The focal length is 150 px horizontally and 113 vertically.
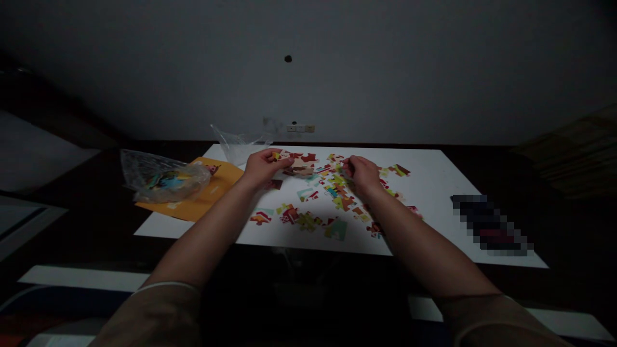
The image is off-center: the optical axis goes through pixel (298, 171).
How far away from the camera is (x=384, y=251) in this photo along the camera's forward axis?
0.318 m

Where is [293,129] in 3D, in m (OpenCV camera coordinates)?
(-0.048, -0.505, 1.348)

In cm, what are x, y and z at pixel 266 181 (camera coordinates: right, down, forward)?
(-7.2, 2.9, 32.6)

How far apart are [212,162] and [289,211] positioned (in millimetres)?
308

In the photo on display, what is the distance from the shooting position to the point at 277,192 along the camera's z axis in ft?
1.437

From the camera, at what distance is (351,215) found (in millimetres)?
378

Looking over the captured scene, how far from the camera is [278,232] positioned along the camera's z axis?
0.356 meters

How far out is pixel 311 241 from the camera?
337 mm

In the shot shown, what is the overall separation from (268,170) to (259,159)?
0.126 ft

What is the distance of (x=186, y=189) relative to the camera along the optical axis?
357 millimetres

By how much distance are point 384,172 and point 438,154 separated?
24.1cm

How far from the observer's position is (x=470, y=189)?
42.1 centimetres

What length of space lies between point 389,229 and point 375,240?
47 mm

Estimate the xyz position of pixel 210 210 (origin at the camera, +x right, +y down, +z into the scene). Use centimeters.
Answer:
(-17.9, 10.3, 30.0)

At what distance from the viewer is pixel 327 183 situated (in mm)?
453

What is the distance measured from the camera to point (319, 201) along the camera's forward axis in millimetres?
409

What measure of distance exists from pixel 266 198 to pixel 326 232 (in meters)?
0.194

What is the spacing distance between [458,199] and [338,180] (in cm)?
30.8
